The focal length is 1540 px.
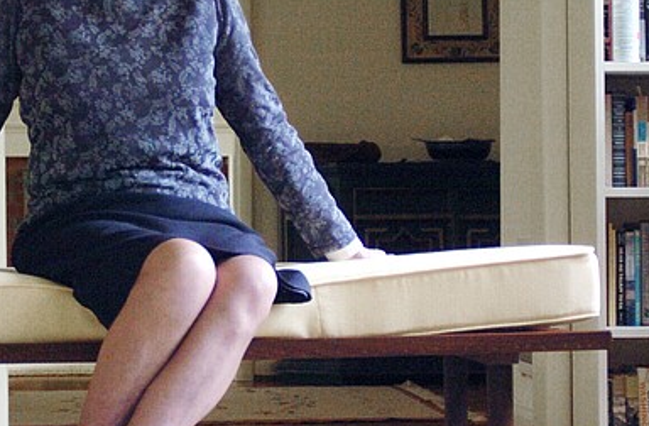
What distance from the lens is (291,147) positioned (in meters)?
2.67

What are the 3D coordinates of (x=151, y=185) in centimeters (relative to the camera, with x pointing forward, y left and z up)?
(251, 28, 5)

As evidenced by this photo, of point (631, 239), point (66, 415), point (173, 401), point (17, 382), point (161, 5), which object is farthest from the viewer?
point (17, 382)

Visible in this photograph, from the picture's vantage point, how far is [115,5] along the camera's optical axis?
2578mm

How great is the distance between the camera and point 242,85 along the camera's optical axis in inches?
105

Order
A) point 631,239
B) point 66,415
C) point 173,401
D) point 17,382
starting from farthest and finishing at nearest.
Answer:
point 17,382 → point 66,415 → point 631,239 → point 173,401

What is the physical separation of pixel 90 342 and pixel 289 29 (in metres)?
3.84

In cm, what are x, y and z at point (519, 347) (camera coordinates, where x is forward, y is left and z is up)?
(247, -31, -21)

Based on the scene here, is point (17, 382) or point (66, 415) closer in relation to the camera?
point (66, 415)

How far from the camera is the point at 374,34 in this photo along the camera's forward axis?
20.2ft

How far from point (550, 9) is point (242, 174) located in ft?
8.26

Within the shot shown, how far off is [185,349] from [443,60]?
410 cm

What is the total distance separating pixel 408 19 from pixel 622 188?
270 centimetres

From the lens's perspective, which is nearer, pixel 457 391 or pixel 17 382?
pixel 457 391

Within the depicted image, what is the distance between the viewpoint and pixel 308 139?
611 centimetres

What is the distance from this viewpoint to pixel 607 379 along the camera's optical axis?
11.7ft

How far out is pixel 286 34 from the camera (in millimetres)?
6112

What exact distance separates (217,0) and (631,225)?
143 cm

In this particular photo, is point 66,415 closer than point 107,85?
No

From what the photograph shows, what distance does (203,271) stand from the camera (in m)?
2.23

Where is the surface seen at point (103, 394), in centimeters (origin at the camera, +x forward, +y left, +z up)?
(217, 31, -26)

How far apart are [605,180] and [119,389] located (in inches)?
67.3

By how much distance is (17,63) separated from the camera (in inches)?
103
